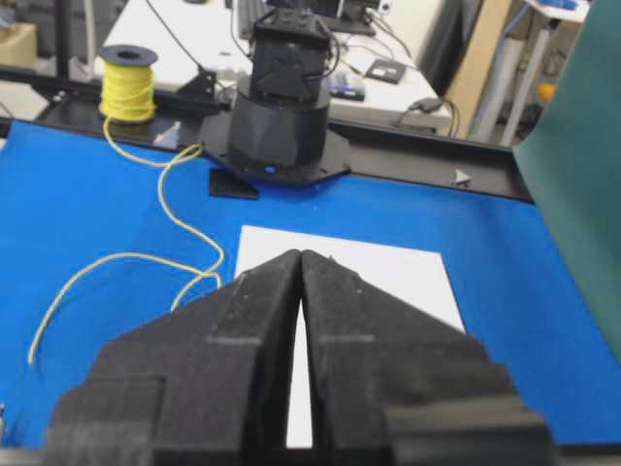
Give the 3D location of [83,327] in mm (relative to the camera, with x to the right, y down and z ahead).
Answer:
(-170, 65, 483)

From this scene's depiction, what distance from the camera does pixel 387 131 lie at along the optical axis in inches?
34.96

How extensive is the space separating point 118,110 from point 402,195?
37.0cm

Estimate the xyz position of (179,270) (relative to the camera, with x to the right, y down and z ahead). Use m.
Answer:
(-0.112, 0.025, 0.559)

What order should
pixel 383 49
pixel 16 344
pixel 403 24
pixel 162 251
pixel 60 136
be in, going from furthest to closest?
pixel 403 24, pixel 383 49, pixel 60 136, pixel 162 251, pixel 16 344

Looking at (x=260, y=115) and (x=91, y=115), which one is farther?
(x=91, y=115)

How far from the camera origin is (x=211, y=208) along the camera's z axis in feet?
2.216

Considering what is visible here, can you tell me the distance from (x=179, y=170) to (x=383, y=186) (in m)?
0.247

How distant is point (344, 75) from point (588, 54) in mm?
626

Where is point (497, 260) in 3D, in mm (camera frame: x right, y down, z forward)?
(197, 19, 650)

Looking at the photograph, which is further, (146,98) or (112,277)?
(146,98)

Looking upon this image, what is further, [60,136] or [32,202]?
[60,136]

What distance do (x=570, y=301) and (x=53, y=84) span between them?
0.716 meters

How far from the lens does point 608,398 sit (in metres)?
0.493

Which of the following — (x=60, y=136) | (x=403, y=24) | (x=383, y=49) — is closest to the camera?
(x=60, y=136)

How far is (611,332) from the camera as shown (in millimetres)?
543

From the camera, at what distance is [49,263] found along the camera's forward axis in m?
0.549

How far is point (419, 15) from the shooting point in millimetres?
2127

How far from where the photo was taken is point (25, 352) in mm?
456

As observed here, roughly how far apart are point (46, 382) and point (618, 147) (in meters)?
0.500

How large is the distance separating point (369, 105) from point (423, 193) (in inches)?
15.38

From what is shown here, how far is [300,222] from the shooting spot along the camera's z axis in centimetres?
67.4

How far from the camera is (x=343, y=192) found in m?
0.747
